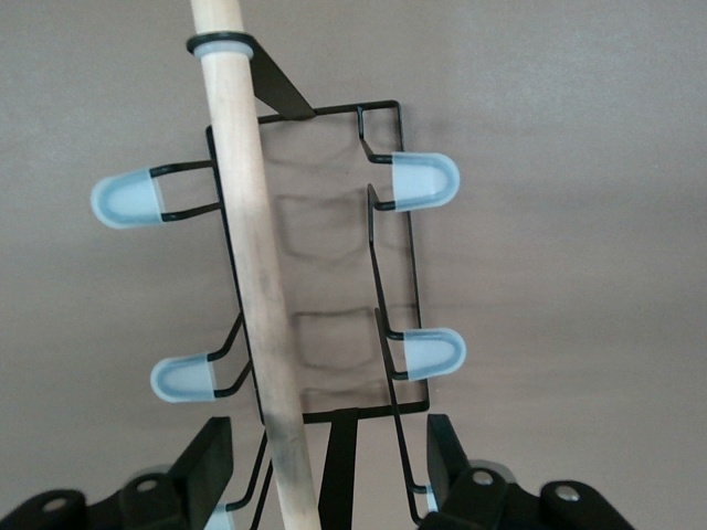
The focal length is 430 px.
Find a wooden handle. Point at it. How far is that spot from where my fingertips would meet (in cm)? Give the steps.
Where the fingertips would meet: at (330, 431), depth ≈ 16.4 cm
Wooden handle: at (227, 69), depth ≈ 12.2 cm
Ahead = object depth - fingertip depth = 12.2 - 16.4 = -4.2 cm
Right of the fingertips ≈ -2.7 cm
Down from the fingertips ≈ -12.0 cm
Straight-line distance = √(ahead² + right² + down²) = √((-4.2)² + (-2.7)² + (-12.0)²) = 13.0 cm
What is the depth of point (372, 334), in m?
0.330
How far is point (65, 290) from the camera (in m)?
0.328
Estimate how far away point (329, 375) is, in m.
0.339
